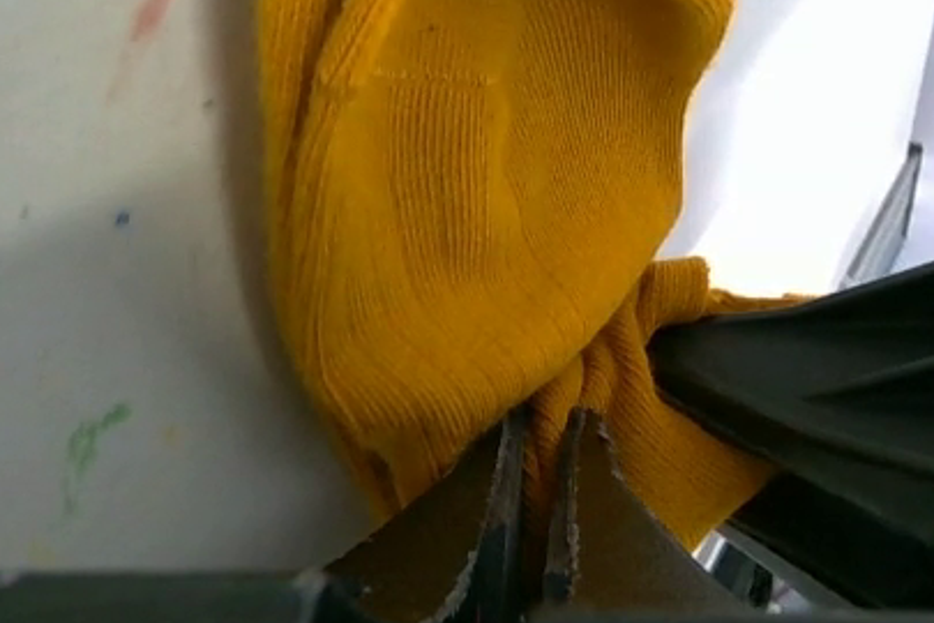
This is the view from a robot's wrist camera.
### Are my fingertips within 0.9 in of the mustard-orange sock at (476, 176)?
No

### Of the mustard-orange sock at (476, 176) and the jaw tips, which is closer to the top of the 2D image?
The mustard-orange sock at (476, 176)

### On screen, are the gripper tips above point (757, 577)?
Yes

